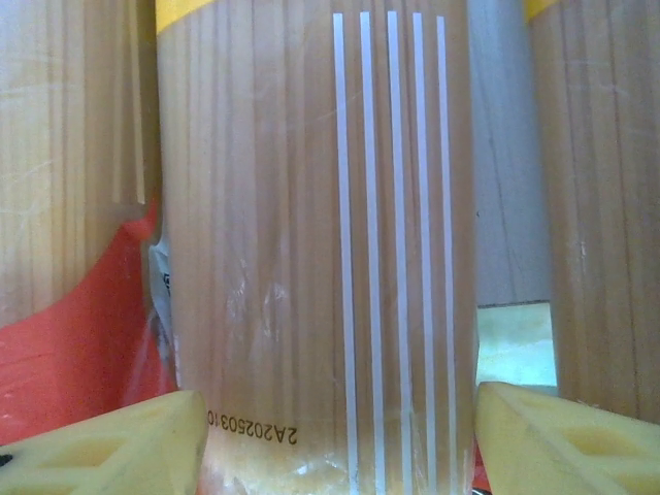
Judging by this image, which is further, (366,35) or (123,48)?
(123,48)

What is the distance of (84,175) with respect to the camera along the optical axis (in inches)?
4.02

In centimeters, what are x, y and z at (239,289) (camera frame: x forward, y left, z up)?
(9.2, 2.1, -0.9)

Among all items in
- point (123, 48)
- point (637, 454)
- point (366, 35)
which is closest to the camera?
point (637, 454)

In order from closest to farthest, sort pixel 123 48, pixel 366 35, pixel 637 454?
pixel 637 454 < pixel 366 35 < pixel 123 48

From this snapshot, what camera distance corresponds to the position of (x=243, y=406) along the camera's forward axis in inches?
3.63

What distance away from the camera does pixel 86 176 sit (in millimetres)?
102

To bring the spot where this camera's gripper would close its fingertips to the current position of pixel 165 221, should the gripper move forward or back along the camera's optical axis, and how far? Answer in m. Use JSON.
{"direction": "forward", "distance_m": 0.020}

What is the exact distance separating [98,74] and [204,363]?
78 millimetres

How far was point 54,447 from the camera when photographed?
0.07 metres

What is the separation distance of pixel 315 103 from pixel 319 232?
0.03 metres

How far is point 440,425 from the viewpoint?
88 millimetres

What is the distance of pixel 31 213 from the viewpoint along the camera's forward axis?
0.10 metres

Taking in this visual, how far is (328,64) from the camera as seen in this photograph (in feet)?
0.27

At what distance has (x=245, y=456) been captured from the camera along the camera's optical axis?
0.09 meters

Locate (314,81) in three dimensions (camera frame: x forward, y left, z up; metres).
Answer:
(0.085, 0.004, 0.035)

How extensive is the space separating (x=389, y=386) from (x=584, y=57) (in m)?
0.08

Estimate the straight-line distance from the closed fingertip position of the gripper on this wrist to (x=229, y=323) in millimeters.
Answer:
32

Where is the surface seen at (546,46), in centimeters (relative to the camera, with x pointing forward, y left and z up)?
(8.1, -4.4, 4.1)

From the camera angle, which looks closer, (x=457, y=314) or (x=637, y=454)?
(x=637, y=454)

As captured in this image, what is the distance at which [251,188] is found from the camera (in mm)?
90

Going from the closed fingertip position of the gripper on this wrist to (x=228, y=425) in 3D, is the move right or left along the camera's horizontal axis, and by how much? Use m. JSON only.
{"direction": "left", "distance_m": 0.026}

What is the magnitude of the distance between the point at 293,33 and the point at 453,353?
3.04 inches

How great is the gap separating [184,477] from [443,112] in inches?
3.62

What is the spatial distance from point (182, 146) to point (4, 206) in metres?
0.05

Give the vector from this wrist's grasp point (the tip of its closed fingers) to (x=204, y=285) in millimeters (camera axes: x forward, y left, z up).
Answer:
(3, 33, 28)
